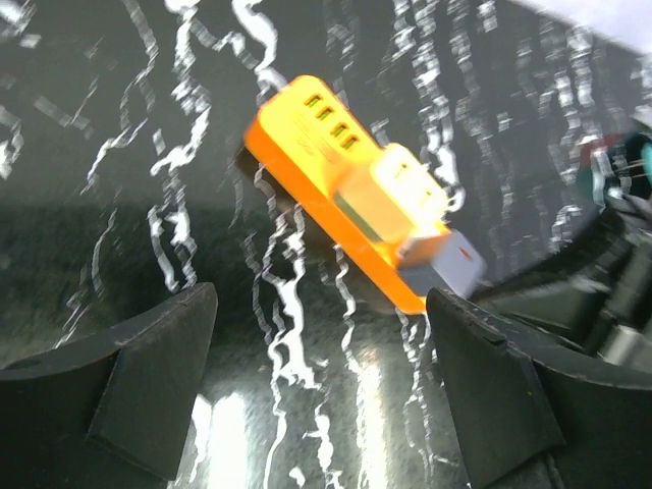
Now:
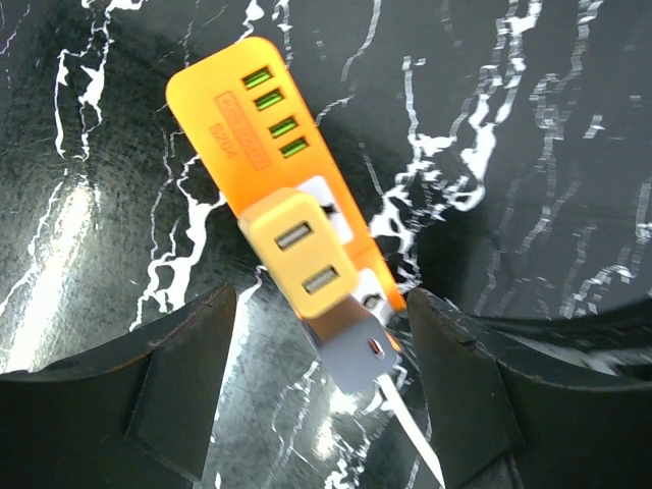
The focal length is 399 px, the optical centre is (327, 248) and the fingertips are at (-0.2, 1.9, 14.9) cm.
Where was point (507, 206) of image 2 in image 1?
[480, 195]
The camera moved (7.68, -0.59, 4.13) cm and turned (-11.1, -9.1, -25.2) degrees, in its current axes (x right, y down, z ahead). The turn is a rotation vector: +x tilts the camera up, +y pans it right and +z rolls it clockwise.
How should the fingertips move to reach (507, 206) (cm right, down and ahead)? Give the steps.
In image 1: (480, 195)
Lens distortion: small
Corrected for the turn = (480, 195) rotated by (11.1, 9.1, 25.2) degrees = (589, 203)
Disparity in x = 589 - 507 = 82 px
Pixels from centre = 589 - 327 = 262 px
Depth = (focal length * move right - pixels from centre * move ahead) / disparity = (399 * 7.68 - 262 * 4.13) / 82 = (3064.32 - 1082.06) / 82 = 1982.26 / 82 = 24.2 cm
Right of the camera = (x - centre x) * depth / focal length = (507 - 327) * 24.2 / 399 = 10.9 cm
Down from the camera = (y - centre y) * depth / focal length = (206 - 248) * 24.2 / 399 = -2.5 cm
Offset = (right, down, depth) - fingertips = (10.9, -2.5, 24.2) - (-0.2, 1.9, 14.9) = (11.1, -4.4, 9.3) cm
Would the fingertips close on that exact spot? no
